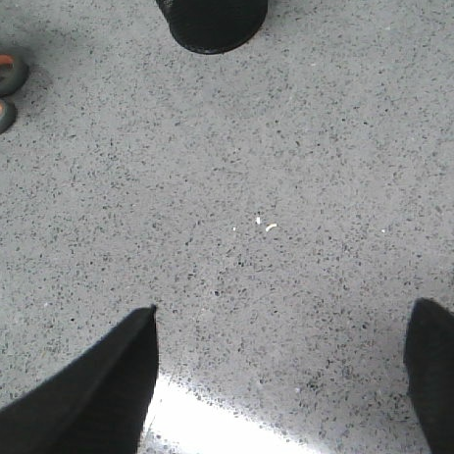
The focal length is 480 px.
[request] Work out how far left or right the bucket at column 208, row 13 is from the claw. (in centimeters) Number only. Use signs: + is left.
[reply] 5.5
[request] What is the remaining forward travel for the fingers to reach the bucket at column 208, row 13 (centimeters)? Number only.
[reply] 30.0
